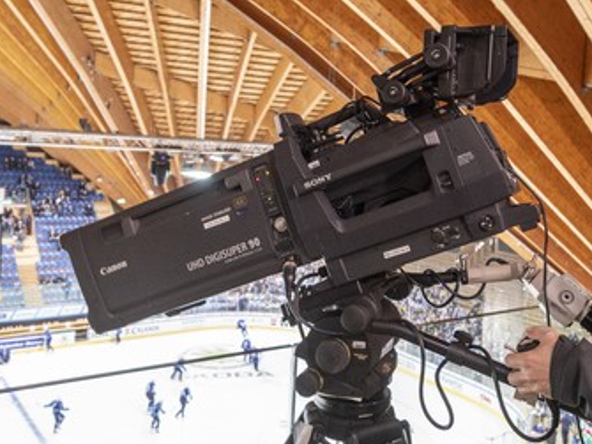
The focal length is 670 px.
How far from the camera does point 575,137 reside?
6.54 m

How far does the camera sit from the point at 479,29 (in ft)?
4.85

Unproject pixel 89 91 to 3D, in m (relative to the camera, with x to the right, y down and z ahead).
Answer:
(-3.65, -2.26, 11.89)

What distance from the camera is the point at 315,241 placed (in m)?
1.46

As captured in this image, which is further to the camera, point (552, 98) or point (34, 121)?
point (34, 121)

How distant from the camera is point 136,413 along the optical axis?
937cm

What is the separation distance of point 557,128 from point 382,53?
175 cm

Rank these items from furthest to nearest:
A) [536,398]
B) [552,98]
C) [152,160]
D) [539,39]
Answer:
[152,160] > [552,98] > [539,39] > [536,398]

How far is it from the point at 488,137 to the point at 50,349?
44.2ft

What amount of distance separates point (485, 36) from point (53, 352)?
1342 centimetres

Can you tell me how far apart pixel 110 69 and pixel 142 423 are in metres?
7.23

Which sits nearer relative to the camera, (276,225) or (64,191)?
(276,225)

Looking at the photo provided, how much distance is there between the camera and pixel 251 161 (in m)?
1.50

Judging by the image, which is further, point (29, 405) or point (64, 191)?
point (64, 191)

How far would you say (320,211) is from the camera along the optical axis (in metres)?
1.45

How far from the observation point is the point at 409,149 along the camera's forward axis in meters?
1.42

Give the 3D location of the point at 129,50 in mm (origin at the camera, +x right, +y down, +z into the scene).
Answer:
(-3042, -3073, 12397)

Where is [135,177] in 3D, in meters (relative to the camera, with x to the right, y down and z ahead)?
(-4.22, -1.11, 17.52)

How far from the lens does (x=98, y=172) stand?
20.7 m

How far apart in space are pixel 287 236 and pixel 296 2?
16.3ft

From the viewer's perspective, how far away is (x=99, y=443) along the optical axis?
8.95m

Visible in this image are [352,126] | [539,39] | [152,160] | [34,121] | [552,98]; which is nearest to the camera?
[352,126]

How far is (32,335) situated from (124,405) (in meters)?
5.38
